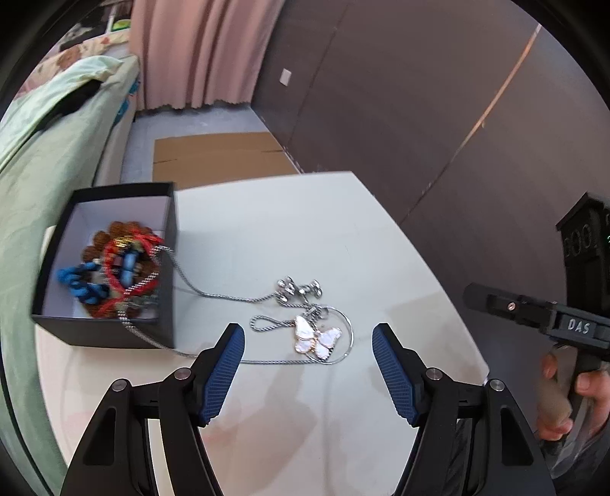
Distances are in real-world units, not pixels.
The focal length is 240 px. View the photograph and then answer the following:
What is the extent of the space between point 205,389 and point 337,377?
133mm

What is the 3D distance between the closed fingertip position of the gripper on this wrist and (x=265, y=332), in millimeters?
60

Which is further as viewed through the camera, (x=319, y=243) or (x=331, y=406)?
(x=319, y=243)

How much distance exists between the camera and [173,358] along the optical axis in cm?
14.1

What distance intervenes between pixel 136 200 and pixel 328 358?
8.18 inches

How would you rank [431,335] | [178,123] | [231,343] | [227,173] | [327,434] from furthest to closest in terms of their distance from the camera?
1. [178,123]
2. [227,173]
3. [431,335]
4. [327,434]
5. [231,343]

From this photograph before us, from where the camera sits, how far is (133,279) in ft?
0.446

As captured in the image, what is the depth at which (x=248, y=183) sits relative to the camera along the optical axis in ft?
0.867

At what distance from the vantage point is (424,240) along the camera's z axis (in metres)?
0.626

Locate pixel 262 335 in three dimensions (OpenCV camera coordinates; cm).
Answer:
(-3.4, 5.5, 17.5)

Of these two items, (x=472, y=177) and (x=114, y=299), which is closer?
(x=114, y=299)

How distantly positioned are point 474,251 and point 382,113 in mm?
507

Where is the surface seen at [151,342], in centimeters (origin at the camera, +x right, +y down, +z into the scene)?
(-10.3, 5.1, 12.5)

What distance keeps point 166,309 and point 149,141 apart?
1.260 m

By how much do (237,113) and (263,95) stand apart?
222 millimetres

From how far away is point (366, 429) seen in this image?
0.153 metres

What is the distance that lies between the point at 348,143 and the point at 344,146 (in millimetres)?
22

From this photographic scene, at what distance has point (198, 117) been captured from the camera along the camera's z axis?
1.142 meters

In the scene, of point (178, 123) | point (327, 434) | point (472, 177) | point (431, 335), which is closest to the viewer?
point (327, 434)

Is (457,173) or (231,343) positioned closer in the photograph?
(231,343)

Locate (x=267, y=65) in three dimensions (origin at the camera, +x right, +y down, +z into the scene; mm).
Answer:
(-254, -1282, 1081)

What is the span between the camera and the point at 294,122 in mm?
1018

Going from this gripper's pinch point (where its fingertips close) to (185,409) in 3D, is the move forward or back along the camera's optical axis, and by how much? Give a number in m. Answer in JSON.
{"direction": "back", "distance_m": 0.077}

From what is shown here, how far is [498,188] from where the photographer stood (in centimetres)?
39.7

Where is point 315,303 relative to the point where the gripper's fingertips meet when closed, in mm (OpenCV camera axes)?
(8, -1, 76)

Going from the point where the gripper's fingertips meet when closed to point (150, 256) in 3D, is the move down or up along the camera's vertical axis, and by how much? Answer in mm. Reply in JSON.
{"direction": "up", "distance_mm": 41}

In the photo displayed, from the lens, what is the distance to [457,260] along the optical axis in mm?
544
